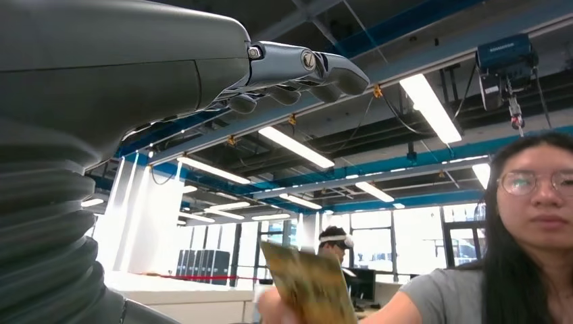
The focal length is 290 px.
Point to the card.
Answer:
[307,284]

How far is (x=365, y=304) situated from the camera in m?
2.45
